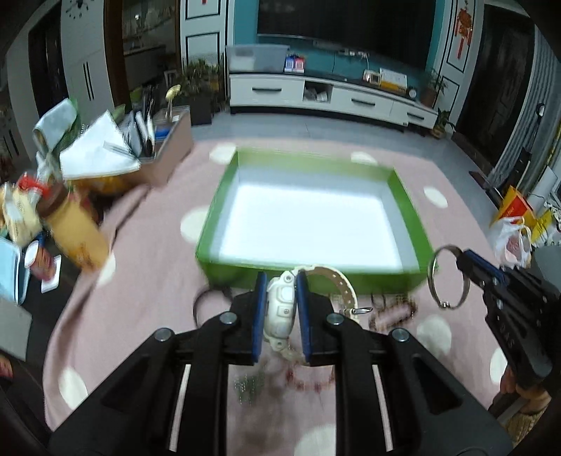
the spot at [181, 319] camera range (m):
0.220
farthest of the spot at [450, 136] and the spot at [329, 143]:
spot at [450, 136]
the spot at [305, 96] or the green box seen at [224, 182] nearer camera:
green box seen at [224, 182]
